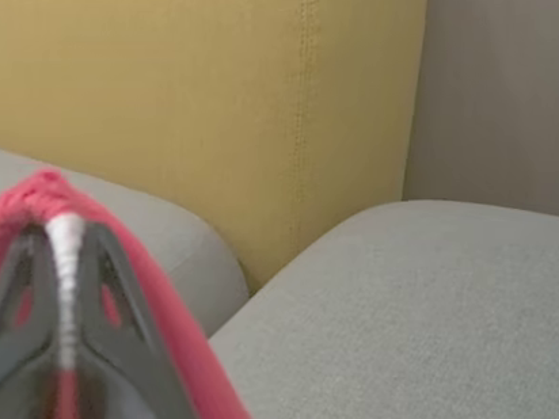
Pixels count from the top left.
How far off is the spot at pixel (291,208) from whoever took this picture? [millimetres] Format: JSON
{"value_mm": 743}
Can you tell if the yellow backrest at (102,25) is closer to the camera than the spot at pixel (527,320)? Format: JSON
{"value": false}
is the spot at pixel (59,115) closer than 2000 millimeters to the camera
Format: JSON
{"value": true}
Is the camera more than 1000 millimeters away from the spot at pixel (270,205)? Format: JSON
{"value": false}
